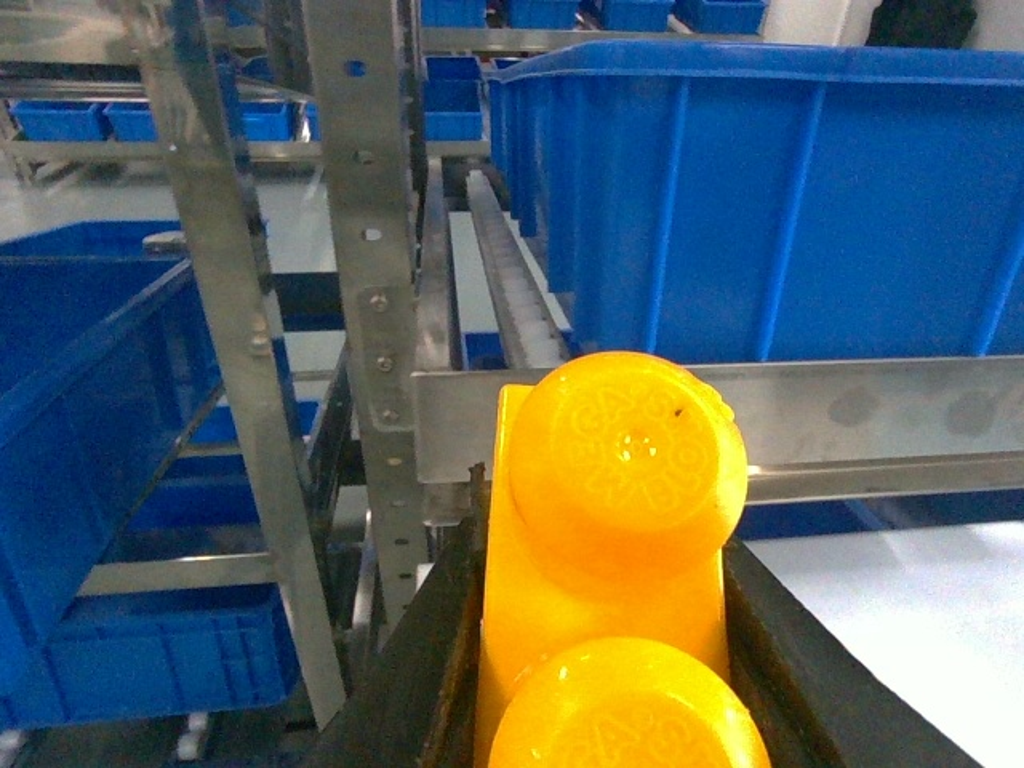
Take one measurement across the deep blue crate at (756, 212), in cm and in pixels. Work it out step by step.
Actual span ~ 16.0 cm
Edges: (756, 45), (756, 360)
Span in the image = 360 - 45 = 315 px
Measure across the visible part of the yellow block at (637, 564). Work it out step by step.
Actual span ~ 2.9 cm
Edges: (488, 555), (721, 570)
Span in the image = sqrt((721 - 488)**2 + (570 - 555)**2) = 233 px
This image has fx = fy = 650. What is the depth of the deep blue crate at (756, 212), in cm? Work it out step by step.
Depth = focal length * actual span / span in the image = 650 * 16.0 / 315 = 33.0 cm
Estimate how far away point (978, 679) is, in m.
0.407
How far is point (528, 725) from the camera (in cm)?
6.3
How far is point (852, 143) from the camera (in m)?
0.317
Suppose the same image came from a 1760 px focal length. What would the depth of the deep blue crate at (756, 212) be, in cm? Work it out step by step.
Depth = focal length * actual span / span in the image = 1760 * 16.0 / 315 = 89.4 cm
